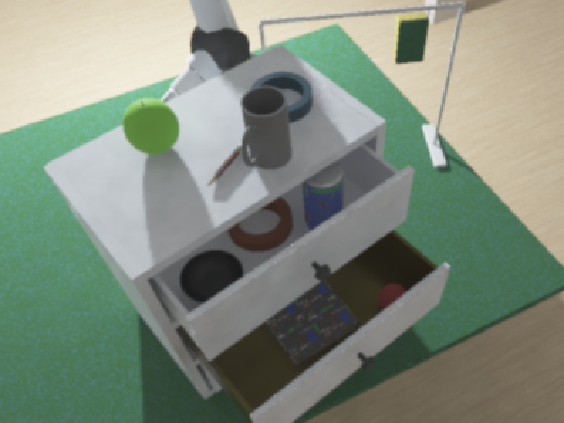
distance from the can @ x=323, y=195 to the bowl @ x=209, y=274 is roughly 22.9 centimeters
From the sponge @ x=411, y=37 to the mug @ x=266, y=128 it is 61.2 centimeters.
Of the can @ x=323, y=195 and the sponge @ x=411, y=37, the more distant from the viewpoint is the sponge.
As the crow flies, the surface at x=478, y=151 to the surface at x=318, y=212 is 185.1 centimeters.
From the look of it, the mug @ x=266, y=128 is 76.7 centimeters from the camera.
For the surface at x=216, y=10 versus the surface at x=318, y=212, closer to the camera is the surface at x=318, y=212.
The camera depth at the bowl @ x=209, y=274 is 87.8 centimeters.
